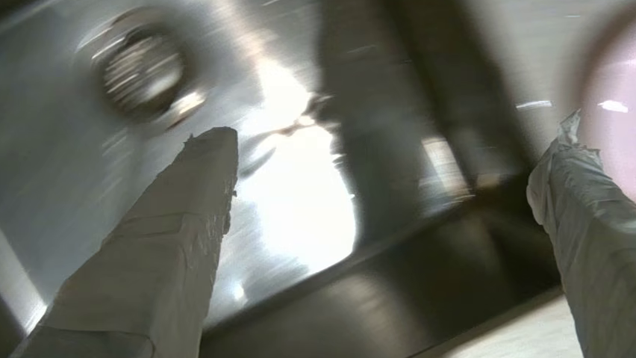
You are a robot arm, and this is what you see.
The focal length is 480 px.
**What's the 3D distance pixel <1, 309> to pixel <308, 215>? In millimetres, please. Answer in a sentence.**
The vector from pixel <1, 309> to pixel <308, 215> has a length of 327 mm.

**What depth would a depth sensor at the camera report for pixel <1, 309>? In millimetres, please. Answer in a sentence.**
In camera coordinates, pixel <1, 309> has a depth of 503 mm.

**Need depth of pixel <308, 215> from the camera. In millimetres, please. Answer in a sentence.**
Pixel <308, 215> sits 493 mm from the camera.

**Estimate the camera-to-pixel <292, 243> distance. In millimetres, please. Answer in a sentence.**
Relative to the camera, pixel <292, 243> sits at a depth of 497 mm.

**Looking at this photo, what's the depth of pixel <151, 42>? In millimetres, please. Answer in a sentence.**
Seen from the camera, pixel <151, 42> lies at a depth of 492 mm.

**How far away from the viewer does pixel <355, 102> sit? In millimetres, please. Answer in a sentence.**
From the viewpoint of this photo, pixel <355, 102> is 478 mm away.

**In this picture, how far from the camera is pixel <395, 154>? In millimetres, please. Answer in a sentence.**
Relative to the camera, pixel <395, 154> sits at a depth of 476 mm.

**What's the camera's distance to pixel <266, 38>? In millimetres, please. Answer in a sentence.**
The camera is separated from pixel <266, 38> by 483 mm.

